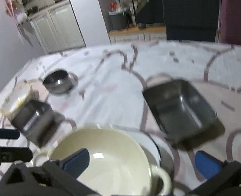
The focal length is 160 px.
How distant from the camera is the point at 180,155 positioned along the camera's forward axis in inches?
10.03

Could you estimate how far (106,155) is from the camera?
261mm

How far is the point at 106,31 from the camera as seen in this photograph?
216.4 cm

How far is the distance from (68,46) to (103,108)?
99.23 inches

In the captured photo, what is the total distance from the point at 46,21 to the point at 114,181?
2.775 metres

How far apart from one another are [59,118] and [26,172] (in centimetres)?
35.8

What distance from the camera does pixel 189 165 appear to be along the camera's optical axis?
236 millimetres

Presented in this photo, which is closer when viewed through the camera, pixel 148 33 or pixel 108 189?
pixel 108 189

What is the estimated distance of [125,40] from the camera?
7.188 feet

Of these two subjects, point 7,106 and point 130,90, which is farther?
point 7,106

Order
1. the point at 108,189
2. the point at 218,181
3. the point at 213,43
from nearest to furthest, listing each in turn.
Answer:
the point at 218,181 < the point at 108,189 < the point at 213,43

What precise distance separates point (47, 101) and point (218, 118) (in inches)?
18.67

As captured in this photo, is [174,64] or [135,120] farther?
[174,64]

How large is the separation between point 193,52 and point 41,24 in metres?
2.700

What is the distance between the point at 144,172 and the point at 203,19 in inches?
42.83

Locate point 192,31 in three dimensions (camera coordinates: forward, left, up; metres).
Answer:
(1.010, -0.490, 0.489)

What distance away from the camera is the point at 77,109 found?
1.351 ft

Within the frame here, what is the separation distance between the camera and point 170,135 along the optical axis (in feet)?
0.832

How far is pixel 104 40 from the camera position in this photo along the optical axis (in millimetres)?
2290

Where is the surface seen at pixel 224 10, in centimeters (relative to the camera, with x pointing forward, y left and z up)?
(126.3, -102.9, 95.7)

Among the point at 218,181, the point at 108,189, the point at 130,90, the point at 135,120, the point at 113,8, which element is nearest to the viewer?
the point at 218,181

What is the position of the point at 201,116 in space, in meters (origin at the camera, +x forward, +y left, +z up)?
(0.289, -0.158, -0.034)

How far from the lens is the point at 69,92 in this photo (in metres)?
0.477
